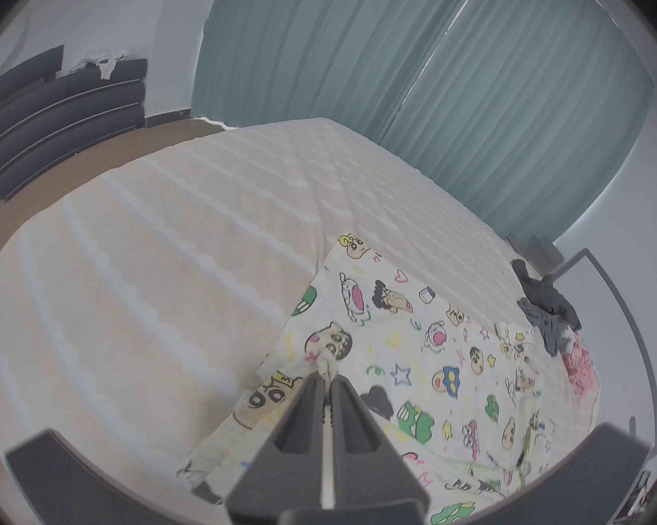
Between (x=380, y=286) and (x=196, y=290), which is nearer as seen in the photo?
(x=196, y=290)

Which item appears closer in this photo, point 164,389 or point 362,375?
point 164,389

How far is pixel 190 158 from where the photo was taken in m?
0.296

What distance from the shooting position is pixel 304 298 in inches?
7.73

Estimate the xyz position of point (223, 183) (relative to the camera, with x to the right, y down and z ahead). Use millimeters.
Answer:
(-164, -124, 282)

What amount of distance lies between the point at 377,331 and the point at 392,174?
65.2cm

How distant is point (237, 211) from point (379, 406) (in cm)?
28.2

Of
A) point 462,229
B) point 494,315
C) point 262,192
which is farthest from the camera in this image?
point 462,229

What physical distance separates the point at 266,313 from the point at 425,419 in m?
0.199

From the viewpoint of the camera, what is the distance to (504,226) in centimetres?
127.9

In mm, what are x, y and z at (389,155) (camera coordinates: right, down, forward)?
(304, -537, 919)

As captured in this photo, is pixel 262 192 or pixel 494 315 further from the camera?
pixel 494 315

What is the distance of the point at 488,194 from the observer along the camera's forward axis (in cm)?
118.1

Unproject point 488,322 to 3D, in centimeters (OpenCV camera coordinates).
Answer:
(33.6, 12.2, 34.2)

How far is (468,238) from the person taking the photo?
634 mm

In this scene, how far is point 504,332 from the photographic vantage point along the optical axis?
12.67 inches

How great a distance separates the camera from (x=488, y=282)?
1.563 ft

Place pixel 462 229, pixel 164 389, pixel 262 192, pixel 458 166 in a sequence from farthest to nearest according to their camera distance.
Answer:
pixel 458 166
pixel 462 229
pixel 262 192
pixel 164 389

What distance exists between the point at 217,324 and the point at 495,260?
2.934ft

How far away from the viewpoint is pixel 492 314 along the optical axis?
1.223 feet

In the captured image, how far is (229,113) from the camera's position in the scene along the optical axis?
1.377 meters

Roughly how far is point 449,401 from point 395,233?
306mm

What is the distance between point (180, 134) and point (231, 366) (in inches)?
77.94
